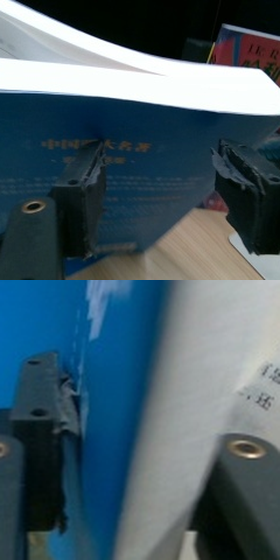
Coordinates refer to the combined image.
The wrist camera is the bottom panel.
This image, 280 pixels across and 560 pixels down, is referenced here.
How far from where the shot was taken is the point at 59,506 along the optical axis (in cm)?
8.5

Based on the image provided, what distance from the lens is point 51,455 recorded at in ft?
0.27

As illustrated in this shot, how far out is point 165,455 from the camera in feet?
0.23

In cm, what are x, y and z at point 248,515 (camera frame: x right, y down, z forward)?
(1.5, 1.4, 6.5)

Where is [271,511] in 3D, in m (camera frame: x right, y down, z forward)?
(0.019, 0.013, 0.065)

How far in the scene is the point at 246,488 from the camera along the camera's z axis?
7.0 cm

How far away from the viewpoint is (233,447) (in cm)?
8.2

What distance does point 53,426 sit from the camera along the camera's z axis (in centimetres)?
8.0

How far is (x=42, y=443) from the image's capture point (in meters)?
0.08

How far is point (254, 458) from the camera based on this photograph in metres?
0.08

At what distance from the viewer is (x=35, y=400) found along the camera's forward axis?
0.09 metres
